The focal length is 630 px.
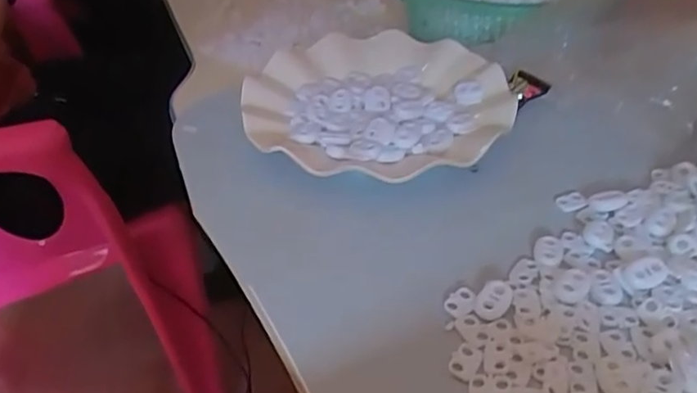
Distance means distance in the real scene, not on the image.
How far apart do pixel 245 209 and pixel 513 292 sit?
0.22 m

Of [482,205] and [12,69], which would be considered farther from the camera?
[12,69]

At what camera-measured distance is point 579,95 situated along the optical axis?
443mm

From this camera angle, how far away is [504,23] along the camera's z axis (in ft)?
1.86

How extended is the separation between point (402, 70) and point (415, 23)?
0.727 ft

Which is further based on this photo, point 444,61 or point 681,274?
point 444,61

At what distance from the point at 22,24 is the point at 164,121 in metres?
0.41

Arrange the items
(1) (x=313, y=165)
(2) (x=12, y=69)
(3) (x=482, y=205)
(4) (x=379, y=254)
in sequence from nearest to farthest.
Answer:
1. (1) (x=313, y=165)
2. (3) (x=482, y=205)
3. (4) (x=379, y=254)
4. (2) (x=12, y=69)

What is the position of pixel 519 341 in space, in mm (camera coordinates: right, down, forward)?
(79, 67, 293)

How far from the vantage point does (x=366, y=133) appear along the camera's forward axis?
396mm

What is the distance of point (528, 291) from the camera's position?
315mm

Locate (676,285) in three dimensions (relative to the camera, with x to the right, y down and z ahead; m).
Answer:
(0.162, 0.044, 0.312)

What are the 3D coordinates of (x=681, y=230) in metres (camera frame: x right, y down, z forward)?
(0.178, 0.018, 0.339)

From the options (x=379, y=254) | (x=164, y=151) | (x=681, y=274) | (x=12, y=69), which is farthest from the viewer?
(x=164, y=151)

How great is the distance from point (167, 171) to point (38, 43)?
0.36 metres

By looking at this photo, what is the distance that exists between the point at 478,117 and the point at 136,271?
575 millimetres

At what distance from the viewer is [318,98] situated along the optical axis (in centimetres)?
44.1

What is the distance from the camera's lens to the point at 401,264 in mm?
470

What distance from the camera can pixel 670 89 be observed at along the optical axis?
1.378ft

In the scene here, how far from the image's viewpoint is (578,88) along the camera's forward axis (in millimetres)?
445

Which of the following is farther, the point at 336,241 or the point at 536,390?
the point at 336,241

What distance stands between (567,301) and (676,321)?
0.05 m

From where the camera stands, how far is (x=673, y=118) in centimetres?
41.8
